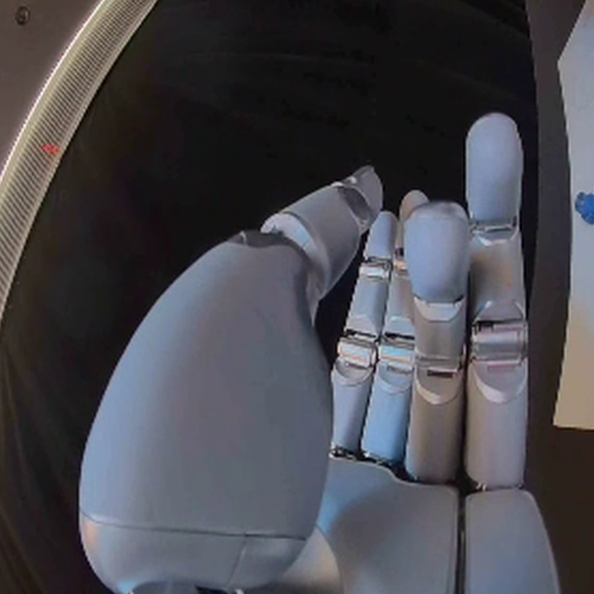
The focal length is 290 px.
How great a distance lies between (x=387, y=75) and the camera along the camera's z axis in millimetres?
704

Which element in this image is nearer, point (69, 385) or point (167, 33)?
point (69, 385)

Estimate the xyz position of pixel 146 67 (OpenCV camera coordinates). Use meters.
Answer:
(-0.667, -0.803, 1.016)

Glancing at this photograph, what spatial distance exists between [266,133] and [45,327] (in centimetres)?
94.0

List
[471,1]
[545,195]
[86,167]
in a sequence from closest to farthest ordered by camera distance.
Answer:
[545,195] → [471,1] → [86,167]

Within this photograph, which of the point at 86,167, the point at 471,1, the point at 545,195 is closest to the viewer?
the point at 545,195

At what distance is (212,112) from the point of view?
2.709ft

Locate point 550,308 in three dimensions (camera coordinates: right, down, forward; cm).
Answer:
(27.1, 1.2, 23.8)

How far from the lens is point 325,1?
2.759 feet

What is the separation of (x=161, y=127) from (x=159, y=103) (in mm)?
119

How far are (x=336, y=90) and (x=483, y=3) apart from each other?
67.4cm

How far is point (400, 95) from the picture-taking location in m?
0.681

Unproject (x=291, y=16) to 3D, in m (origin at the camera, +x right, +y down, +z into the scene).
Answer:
(-0.022, -0.815, 0.858)

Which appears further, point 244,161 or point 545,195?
point 244,161

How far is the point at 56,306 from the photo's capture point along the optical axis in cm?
81.8

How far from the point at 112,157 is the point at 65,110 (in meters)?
0.517

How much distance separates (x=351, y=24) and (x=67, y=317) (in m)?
1.230

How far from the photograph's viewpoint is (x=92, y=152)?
96.3 centimetres

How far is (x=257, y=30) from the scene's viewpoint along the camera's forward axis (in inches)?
34.65

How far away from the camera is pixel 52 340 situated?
790 mm

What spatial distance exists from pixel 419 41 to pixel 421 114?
258 mm

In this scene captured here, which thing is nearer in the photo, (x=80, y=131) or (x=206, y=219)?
(x=206, y=219)

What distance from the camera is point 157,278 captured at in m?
0.738
